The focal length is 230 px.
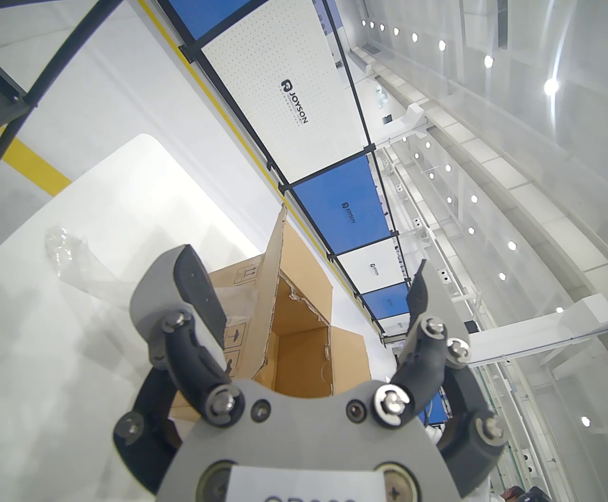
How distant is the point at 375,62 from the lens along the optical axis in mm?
7343

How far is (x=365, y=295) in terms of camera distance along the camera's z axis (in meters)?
4.53

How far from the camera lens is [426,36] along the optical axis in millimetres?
5689

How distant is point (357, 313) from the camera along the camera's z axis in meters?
4.34

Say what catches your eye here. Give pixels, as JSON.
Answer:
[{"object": "crumpled clear plastic wrapper", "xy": [62, 247]}]

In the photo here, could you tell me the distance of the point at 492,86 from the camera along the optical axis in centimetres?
463.2

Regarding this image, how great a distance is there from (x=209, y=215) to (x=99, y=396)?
0.40 m

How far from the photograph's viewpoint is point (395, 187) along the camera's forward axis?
6.97 metres

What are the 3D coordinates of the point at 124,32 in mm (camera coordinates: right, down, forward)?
(-1191, -1411, 1310)

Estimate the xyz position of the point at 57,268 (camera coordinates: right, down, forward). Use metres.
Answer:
(-0.312, 0.022, 0.262)

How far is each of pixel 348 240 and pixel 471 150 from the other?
482.6 centimetres

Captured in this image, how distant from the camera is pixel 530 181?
4.71 m

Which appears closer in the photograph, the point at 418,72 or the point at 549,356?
the point at 549,356

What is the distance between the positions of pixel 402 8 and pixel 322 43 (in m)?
7.23

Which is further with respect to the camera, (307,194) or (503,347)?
(503,347)

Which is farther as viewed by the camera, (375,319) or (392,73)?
(392,73)

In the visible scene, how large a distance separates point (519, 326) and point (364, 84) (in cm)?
787.0

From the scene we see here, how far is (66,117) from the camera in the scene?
0.89 metres
